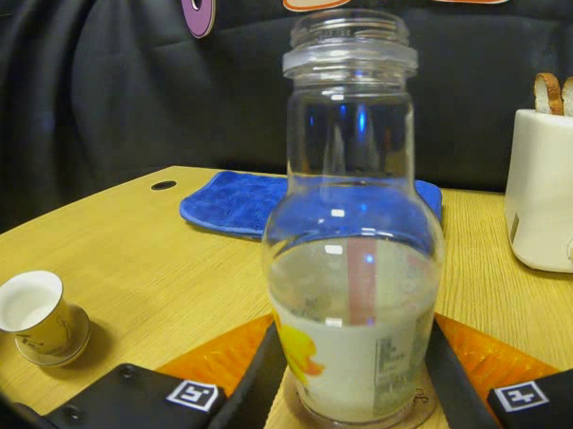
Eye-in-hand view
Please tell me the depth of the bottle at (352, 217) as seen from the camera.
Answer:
Looking through the camera, the bottle at (352, 217) is about 8.6 centimeters away.
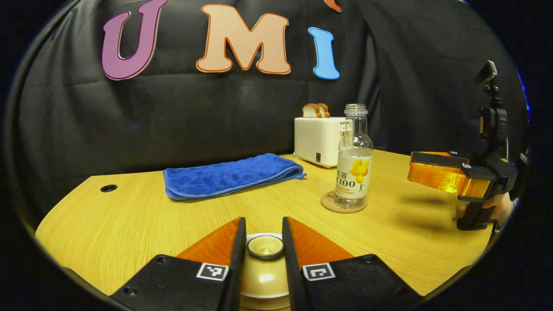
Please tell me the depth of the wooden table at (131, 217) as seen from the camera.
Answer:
Looking through the camera, the wooden table at (131, 217) is about 23.0 centimeters away.
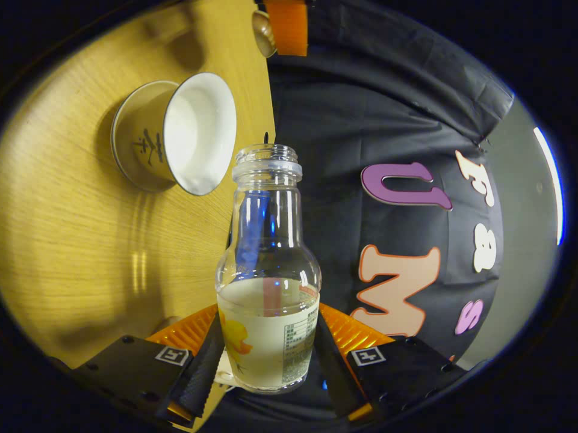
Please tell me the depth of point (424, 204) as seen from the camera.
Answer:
Looking through the camera, point (424, 204) is about 53.5 centimeters away.
